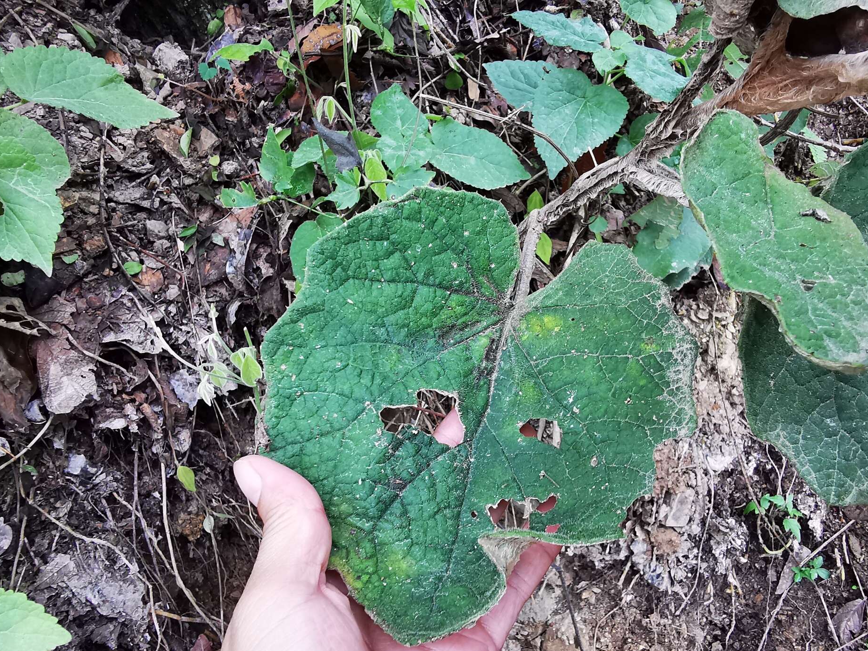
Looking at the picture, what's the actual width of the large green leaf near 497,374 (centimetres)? roughly 10.9 cm
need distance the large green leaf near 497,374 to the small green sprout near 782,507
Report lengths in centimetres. Straight line: 17.3 cm.
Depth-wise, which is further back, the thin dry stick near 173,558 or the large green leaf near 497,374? The thin dry stick, it's more distant.
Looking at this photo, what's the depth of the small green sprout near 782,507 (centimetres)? Roughly 29.6 cm.
